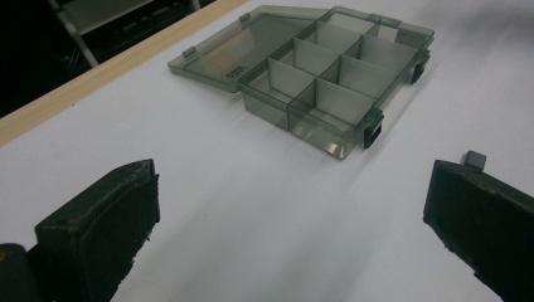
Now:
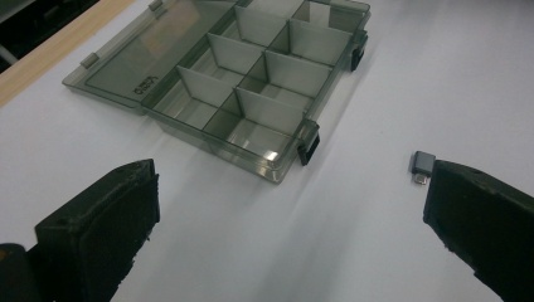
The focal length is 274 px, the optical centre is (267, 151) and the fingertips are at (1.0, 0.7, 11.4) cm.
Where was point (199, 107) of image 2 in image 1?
[278, 94]
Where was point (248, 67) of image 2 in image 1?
[325, 67]
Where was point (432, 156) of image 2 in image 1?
[483, 156]
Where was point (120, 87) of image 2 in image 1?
[213, 72]
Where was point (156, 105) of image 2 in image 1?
[249, 83]
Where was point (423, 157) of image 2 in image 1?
[475, 156]
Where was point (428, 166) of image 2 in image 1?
[479, 162]
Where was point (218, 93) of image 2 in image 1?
[297, 84]
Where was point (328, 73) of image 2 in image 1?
[394, 77]
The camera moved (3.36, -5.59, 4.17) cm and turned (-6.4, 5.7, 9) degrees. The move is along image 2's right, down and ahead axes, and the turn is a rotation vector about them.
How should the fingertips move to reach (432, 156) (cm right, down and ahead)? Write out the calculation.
Match in image 1: (483, 156)
Lens distortion: small
With the camera's turn undone = (483, 156) rotated by (6.4, -5.7, -9) degrees = (440, 96)
Disparity in y = 96 - 156 = -60 px
Pixels from centre = 96 - 151 = -55 px
Depth = (focal length * move down - pixels from centre * move ahead) / disparity = (274 * (-5.59) - (-55) * 4.17) / (-60) = (-1531.66 - (-229.35)) / (-60) = -1302.31 / (-60) = 21.7 cm
Right of the camera = (x - centre x) * depth / focal length = (432 - 267) * 21.7 / 274 = 13.1 cm
Down from the camera = (y - centre y) * depth / focal length = (156 - 151) * 21.7 / 274 = 0.4 cm
Offset = (right, down, depth) - fingertips = (13.1, 0.4, 21.7) - (1.0, 0.7, 11.4) = (12.1, -0.3, 10.3) cm
Between the fingers? no
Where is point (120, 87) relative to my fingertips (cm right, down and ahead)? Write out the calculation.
Match in image 1: (213, 72)
Lens distortion: small
With the camera's turn undone = (213, 72) rotated by (6.4, -5.7, -9) degrees = (166, 47)
Disparity in x = 166 - 120 = 46 px
Pixels from centre = 166 - 267 = -101 px
Depth = (focal length * move right - pixels from centre * move ahead) / disparity = (274 * 3.36 - (-101) * 4.17) / 46 = (920.64 - (-421.17)) / 46 = 1341.81 / 46 = 29.2 cm
Right of the camera = (x - centre x) * depth / focal length = (120 - 267) * 29.2 / 274 = -15.7 cm
Down from the camera = (y - centre y) * depth / focal length = (87 - 151) * 29.2 / 274 = -6.8 cm
Offset = (right, down, depth) - fingertips = (-15.7, -6.8, 29.2) - (1.0, 0.7, 11.4) = (-16.7, -7.5, 17.8) cm
Between the fingers? no
